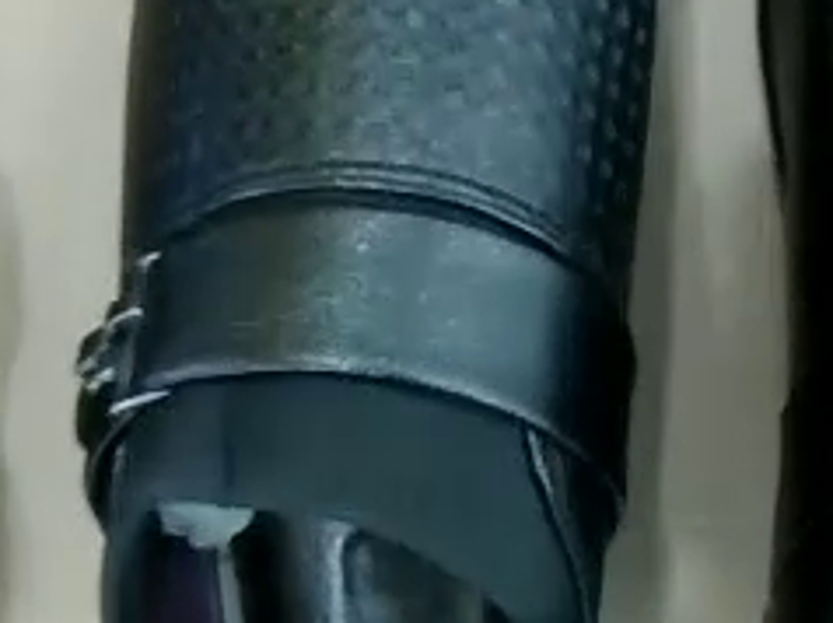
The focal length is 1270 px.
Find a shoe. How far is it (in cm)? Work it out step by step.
Location: (386, 43)
Opposite edges: (117, 298), (630, 332)
Span in the image = √((630 − 117)² + (332 − 298)²) = 514 px
Real span ≈ 6.8 cm
Distance from the camera = focal length × real span / span in the image = 1270 × 6.8 / 514 = 16.8 cm
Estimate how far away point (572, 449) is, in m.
0.154
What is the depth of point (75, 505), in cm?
25.1
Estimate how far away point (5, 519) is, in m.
0.253
